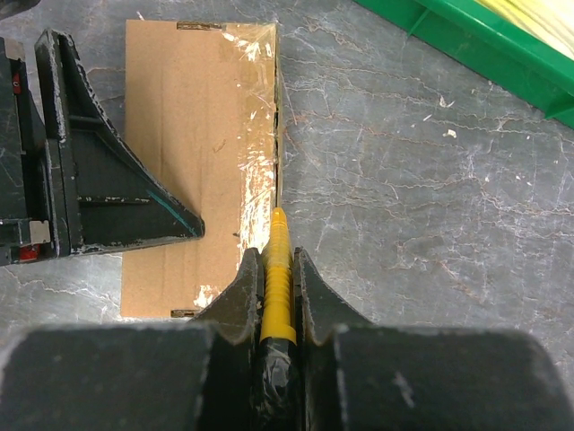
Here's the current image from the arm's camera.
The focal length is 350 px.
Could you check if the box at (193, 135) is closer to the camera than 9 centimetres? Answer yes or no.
No
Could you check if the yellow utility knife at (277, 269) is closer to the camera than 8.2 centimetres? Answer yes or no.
No
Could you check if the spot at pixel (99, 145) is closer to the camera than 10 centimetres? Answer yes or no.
No
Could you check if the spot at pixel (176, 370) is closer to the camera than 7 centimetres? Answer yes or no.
Yes
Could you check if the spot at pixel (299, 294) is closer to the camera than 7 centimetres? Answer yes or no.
No
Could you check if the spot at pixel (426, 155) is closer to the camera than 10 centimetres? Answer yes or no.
No
